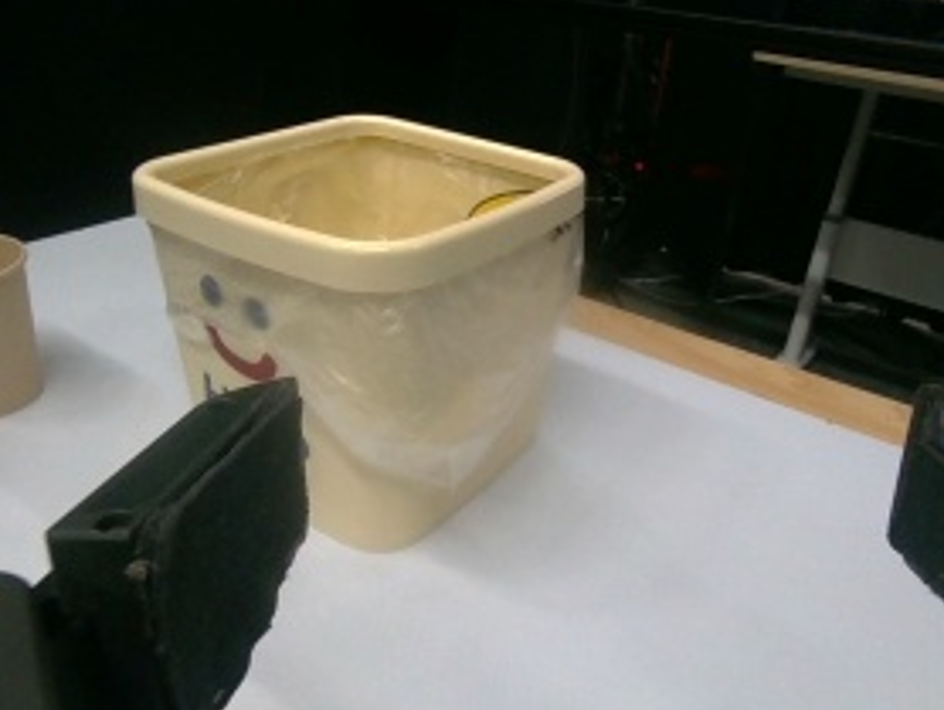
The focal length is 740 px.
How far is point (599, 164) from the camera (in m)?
2.087
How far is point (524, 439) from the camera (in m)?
0.397
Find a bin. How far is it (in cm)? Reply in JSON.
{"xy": [314, 276], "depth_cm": 26.1}
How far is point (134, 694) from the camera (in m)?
0.068
